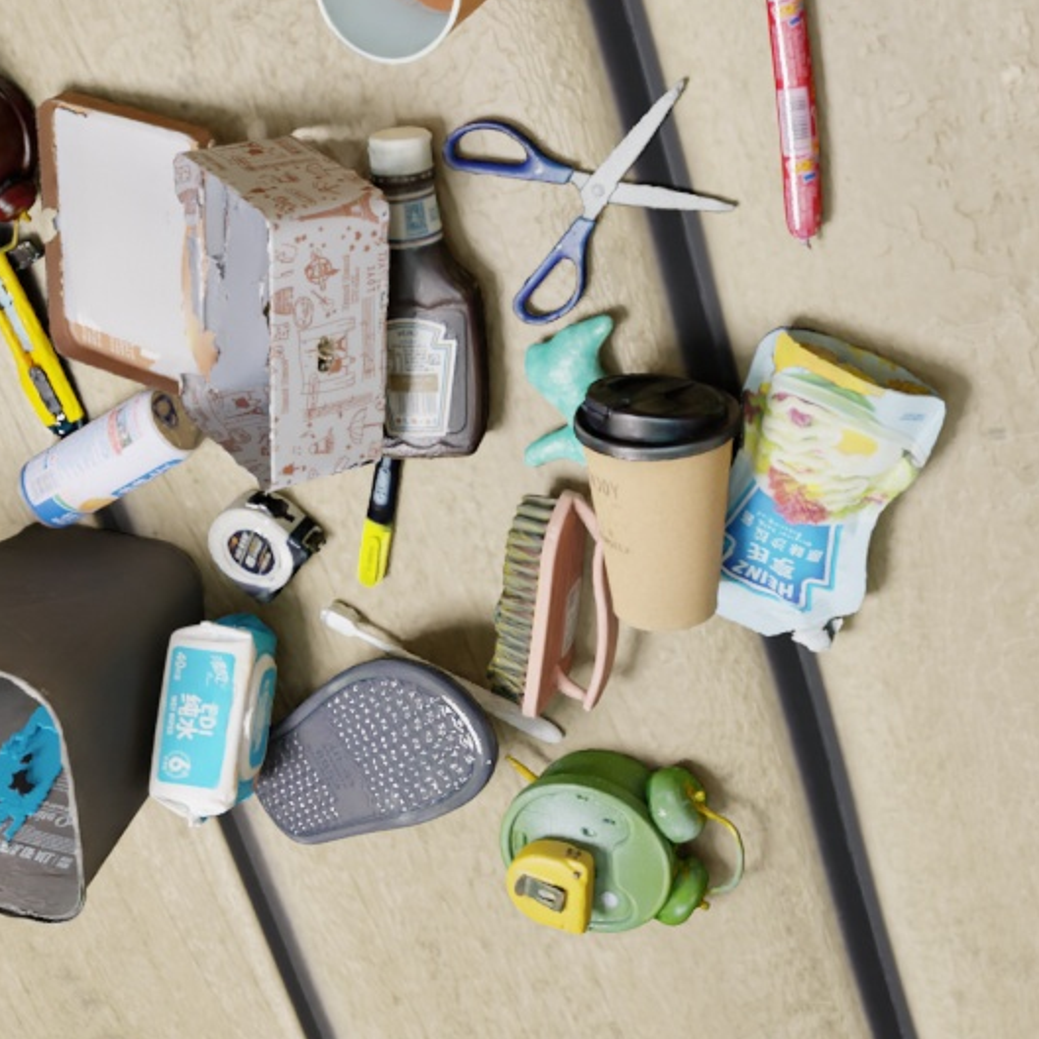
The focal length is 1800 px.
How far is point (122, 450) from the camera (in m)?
1.179
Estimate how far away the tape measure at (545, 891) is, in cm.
115.6
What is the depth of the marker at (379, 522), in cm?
115.7
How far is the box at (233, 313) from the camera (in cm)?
109.1
